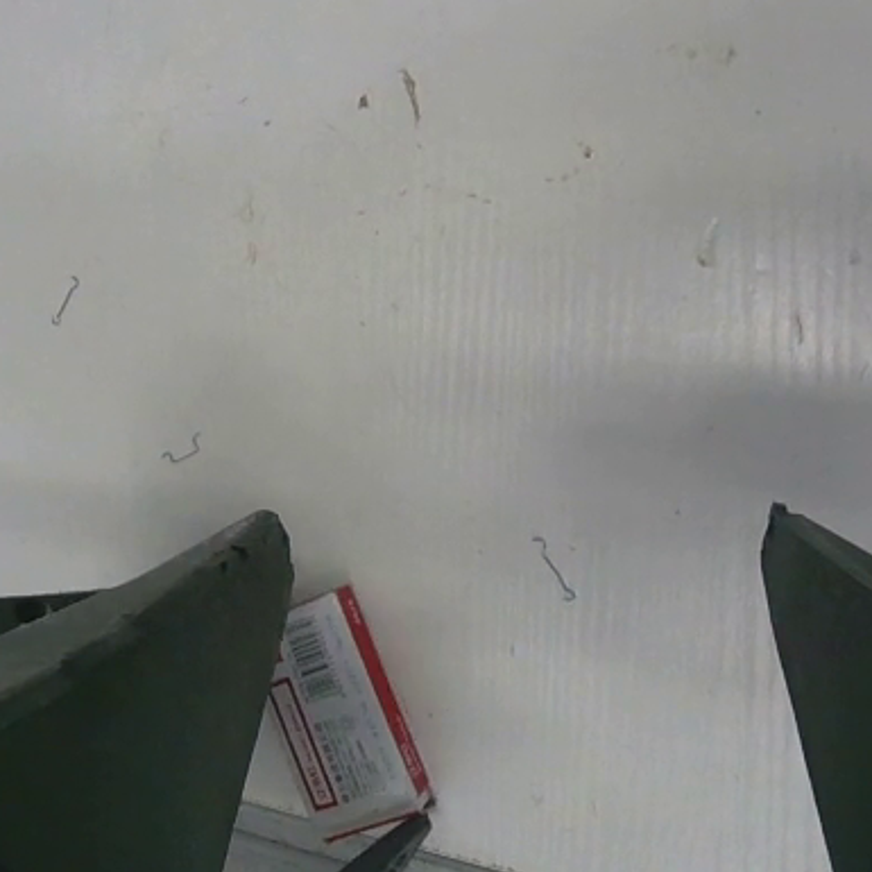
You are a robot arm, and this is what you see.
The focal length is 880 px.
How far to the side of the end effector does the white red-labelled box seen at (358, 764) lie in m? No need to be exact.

Probably 0.05 m to the left.

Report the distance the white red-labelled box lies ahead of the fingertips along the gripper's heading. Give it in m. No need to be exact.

Estimated 0.01 m.

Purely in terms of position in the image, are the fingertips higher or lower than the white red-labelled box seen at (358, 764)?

In the image, the fingertips appear higher than the white red-labelled box seen at (358, 764).

